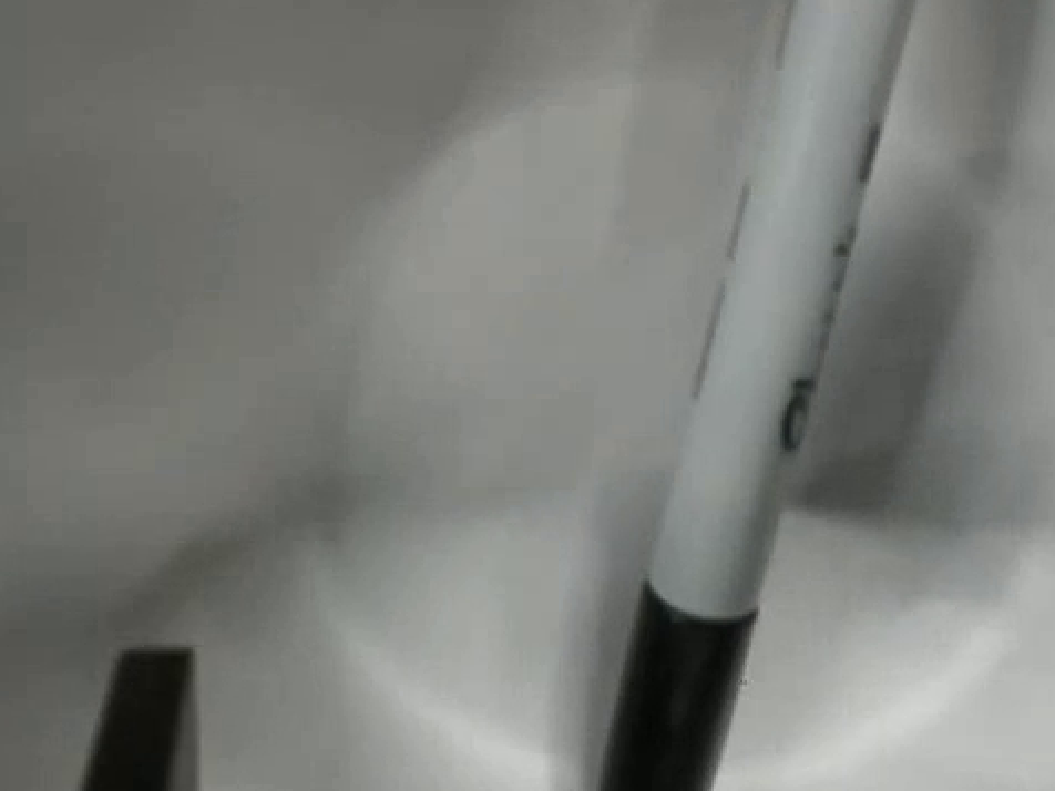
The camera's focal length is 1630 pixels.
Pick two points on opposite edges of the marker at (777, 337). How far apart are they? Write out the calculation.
Real span ≈ 1.1 cm
Edge pixels: (713, 322), (823, 349)
Span in the image = √((823 - 713)² + (349 - 322)²) = 113 px
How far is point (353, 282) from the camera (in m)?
0.186
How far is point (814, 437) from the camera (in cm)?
18.8
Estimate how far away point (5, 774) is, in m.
0.172
